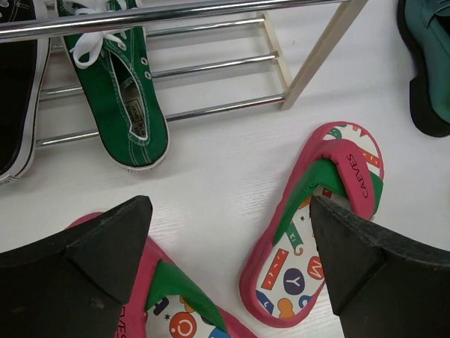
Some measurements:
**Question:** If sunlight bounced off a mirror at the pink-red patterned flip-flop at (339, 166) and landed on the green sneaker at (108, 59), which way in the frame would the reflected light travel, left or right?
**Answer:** left

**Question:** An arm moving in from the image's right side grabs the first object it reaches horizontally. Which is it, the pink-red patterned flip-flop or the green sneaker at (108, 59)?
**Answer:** the pink-red patterned flip-flop

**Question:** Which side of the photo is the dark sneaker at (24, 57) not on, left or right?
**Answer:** right

